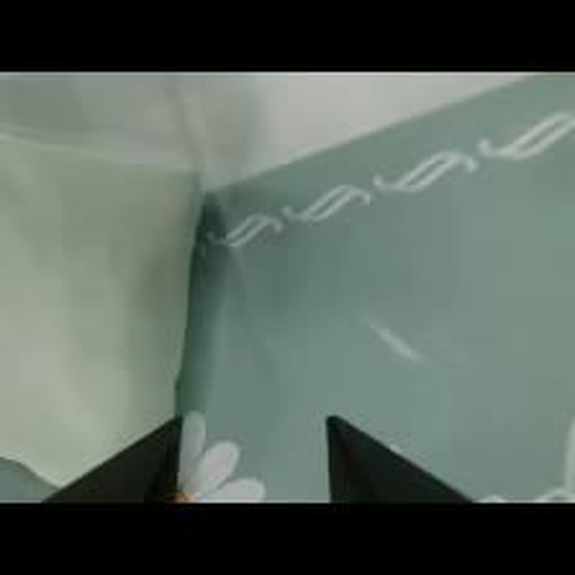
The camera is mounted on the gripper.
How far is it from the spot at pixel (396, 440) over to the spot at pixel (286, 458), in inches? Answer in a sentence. The direct distance between the spot at pixel (396, 440) and the spot at pixel (286, 458) works out to 1.9 inches.
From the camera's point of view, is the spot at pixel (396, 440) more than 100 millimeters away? yes
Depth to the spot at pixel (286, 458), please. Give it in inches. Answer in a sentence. From the viewpoint of this photo, the spot at pixel (286, 458) is 9.8 inches away.
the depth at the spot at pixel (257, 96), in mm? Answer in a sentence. From the viewpoint of this photo, the spot at pixel (257, 96) is 222 millimeters away.
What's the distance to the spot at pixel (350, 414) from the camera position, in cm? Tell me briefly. The spot at pixel (350, 414) sits 23.1 centimeters from the camera.
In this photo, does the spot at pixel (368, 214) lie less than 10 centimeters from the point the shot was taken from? no
